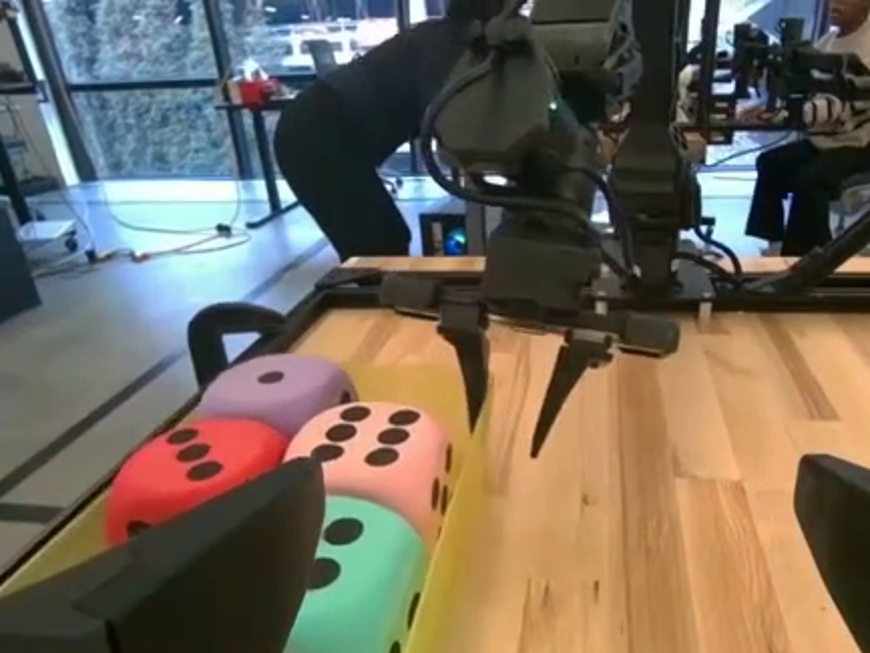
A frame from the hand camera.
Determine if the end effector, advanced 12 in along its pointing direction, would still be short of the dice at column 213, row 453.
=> No
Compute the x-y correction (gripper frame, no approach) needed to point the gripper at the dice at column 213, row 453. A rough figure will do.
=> 7 in left, 4 in down
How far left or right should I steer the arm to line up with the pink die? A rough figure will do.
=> 3 in left
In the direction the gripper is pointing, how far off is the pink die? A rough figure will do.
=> 8 in
